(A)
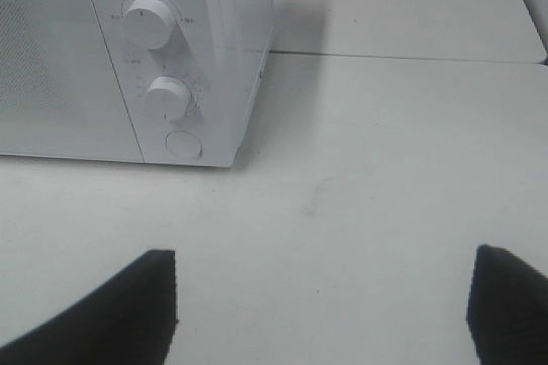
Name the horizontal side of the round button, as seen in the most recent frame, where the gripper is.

right

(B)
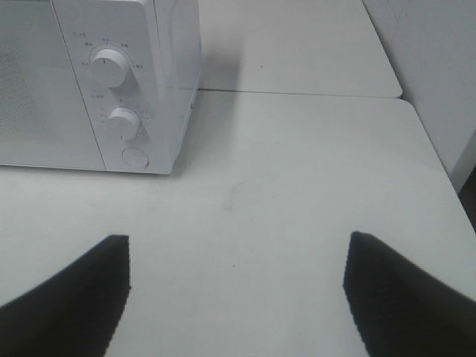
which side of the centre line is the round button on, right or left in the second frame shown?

left

